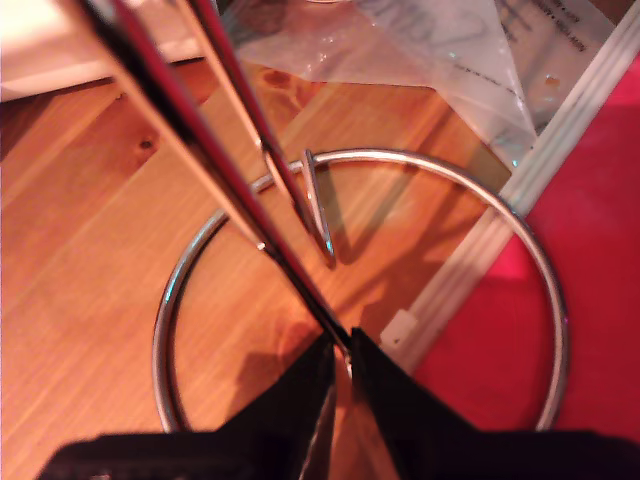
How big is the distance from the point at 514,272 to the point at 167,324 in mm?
122

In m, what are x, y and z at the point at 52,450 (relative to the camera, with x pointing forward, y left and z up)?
(0.154, 0.093, -0.070)

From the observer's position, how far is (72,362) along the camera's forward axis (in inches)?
6.61

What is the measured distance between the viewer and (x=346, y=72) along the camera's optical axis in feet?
0.67

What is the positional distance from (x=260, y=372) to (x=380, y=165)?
0.295ft

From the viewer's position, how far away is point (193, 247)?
0.583 feet

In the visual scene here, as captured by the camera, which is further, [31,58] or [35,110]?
[35,110]

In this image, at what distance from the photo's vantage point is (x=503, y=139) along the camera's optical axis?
17.1cm

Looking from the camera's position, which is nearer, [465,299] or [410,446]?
[410,446]

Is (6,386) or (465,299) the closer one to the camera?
(465,299)

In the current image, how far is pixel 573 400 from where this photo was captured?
0.13m

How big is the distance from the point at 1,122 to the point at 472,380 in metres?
0.26

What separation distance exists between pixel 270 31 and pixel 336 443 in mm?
193

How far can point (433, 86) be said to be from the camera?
0.19 metres

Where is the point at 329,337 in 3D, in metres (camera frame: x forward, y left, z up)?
(0.125, -0.001, -0.025)

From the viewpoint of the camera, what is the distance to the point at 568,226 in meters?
0.15

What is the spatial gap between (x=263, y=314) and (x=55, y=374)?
81 mm

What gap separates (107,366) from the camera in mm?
164

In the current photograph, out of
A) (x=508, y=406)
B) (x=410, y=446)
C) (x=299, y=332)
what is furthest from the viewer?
(x=299, y=332)

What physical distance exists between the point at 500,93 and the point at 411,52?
4.5 centimetres

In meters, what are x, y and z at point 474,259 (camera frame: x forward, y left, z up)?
(0.151, -0.049, -0.005)

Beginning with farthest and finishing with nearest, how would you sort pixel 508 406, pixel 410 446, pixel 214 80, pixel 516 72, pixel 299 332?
1. pixel 214 80
2. pixel 516 72
3. pixel 299 332
4. pixel 508 406
5. pixel 410 446

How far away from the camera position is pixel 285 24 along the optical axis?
22.8cm
